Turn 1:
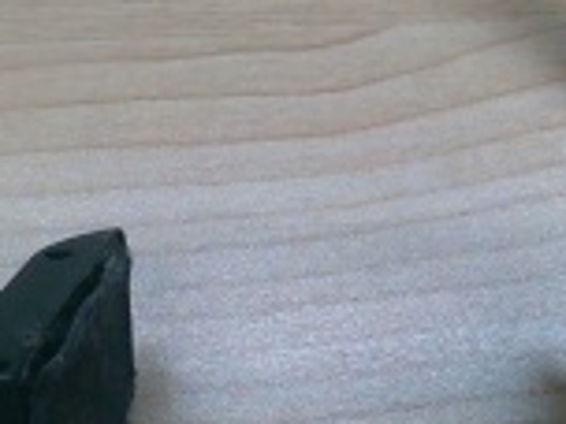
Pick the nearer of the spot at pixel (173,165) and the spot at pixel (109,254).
Depth-wise, of the spot at pixel (173,165) and the spot at pixel (109,254), the nearer is the spot at pixel (109,254).
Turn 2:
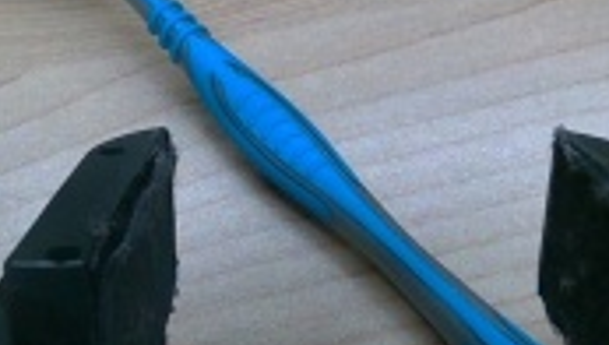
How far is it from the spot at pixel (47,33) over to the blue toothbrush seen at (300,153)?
The Euclidean distance from the spot at pixel (47,33) to the blue toothbrush seen at (300,153) measures 62 mm.
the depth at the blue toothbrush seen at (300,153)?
The blue toothbrush seen at (300,153) lies at roughly 138 mm from the camera.
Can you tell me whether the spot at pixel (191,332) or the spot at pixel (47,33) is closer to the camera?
In the depth comparison of the spot at pixel (191,332) and the spot at pixel (47,33), the closer one is the spot at pixel (191,332).
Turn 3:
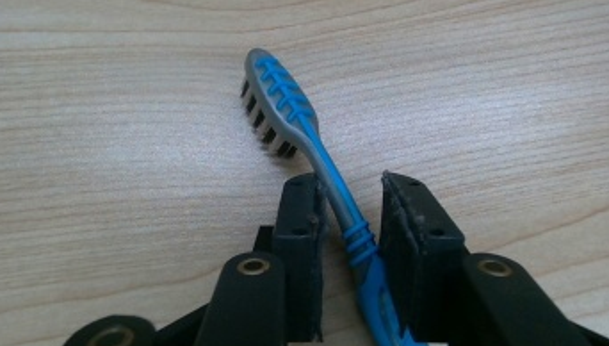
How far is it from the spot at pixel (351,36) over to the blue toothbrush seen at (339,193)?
Straight-line distance, the spot at pixel (351,36) to the blue toothbrush seen at (339,193): 66 mm.
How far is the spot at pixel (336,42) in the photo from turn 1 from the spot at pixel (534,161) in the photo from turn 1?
The distance of the spot at pixel (336,42) in the photo from turn 1 from the spot at pixel (534,161) in the photo from turn 1 is about 39 mm.
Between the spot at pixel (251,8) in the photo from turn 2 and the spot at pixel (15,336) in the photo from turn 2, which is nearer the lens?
Of the spot at pixel (15,336) in the photo from turn 2 and the spot at pixel (251,8) in the photo from turn 2, the lower depth value goes to the spot at pixel (15,336) in the photo from turn 2.
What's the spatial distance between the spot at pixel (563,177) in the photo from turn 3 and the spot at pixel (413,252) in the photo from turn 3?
The real-world distance between the spot at pixel (563,177) in the photo from turn 3 and the spot at pixel (413,252) in the photo from turn 3 is approximately 79 mm.
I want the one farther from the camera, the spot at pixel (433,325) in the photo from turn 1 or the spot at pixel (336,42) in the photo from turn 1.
Of the spot at pixel (433,325) in the photo from turn 1 and the spot at pixel (336,42) in the photo from turn 1, the one farther from the camera is the spot at pixel (336,42) in the photo from turn 1.
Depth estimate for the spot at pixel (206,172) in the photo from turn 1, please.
From the look of it, the spot at pixel (206,172) in the photo from turn 1 is 126 mm from the camera.
